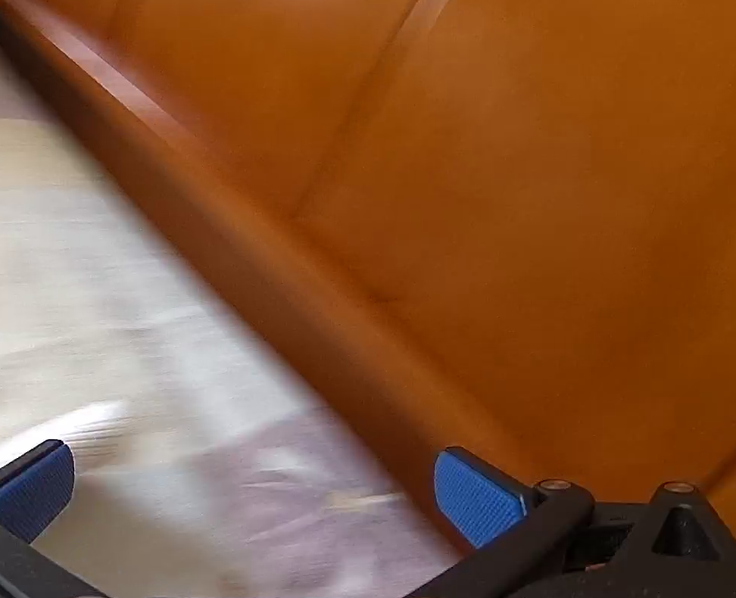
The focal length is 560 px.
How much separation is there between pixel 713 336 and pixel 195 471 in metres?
0.23

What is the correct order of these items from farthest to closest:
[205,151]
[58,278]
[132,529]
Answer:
[205,151]
[58,278]
[132,529]

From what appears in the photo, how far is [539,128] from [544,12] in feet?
0.19

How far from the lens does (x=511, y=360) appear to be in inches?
9.87

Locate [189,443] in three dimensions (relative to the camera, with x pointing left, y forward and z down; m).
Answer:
(0.079, 0.239, 0.065)

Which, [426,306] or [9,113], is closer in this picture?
[426,306]

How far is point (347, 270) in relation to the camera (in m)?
0.29

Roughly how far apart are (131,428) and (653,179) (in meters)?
0.25

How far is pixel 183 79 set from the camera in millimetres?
357

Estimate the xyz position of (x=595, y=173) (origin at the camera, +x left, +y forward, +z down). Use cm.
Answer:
(-10.1, 22.9, -5.4)

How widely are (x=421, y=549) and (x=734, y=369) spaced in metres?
0.17

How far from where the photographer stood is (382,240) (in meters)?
0.29

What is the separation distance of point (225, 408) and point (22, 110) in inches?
13.85

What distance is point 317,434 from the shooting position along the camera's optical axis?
0.933ft

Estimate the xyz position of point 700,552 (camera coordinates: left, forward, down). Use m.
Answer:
(-0.056, 0.072, 0.039)

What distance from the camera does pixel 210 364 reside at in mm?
287

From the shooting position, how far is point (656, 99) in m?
0.21

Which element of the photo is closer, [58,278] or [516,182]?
[516,182]

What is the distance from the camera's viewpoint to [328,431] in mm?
290

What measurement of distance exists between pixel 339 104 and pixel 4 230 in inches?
8.34

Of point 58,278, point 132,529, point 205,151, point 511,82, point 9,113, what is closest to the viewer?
point 132,529

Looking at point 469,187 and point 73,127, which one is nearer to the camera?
point 469,187

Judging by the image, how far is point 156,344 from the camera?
0.914 ft
